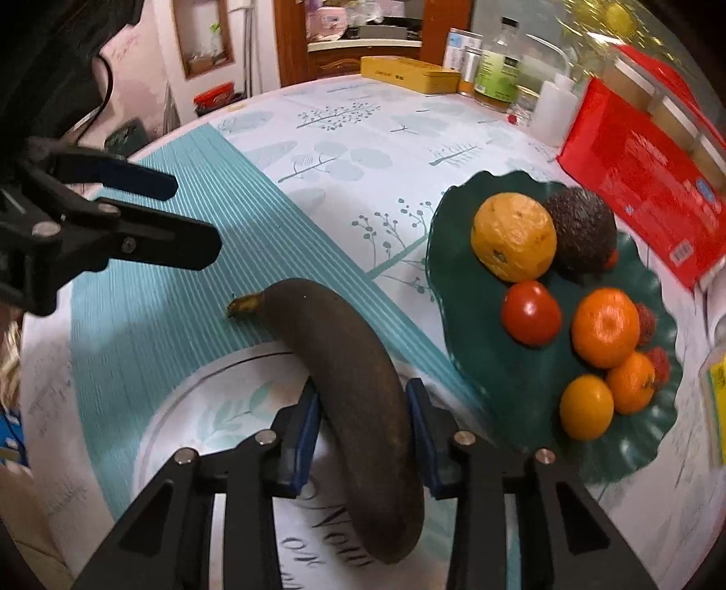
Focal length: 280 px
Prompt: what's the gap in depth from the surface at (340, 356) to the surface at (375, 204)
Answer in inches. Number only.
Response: 3.7

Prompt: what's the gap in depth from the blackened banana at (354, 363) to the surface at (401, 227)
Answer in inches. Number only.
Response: 3.3

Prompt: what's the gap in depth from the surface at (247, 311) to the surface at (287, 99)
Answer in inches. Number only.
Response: 7.8

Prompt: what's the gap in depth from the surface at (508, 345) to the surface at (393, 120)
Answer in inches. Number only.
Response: 5.8

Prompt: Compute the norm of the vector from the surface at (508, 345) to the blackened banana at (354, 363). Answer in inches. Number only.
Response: 3.6

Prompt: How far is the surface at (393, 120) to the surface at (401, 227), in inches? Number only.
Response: 8.2

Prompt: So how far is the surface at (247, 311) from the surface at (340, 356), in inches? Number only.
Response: 2.7

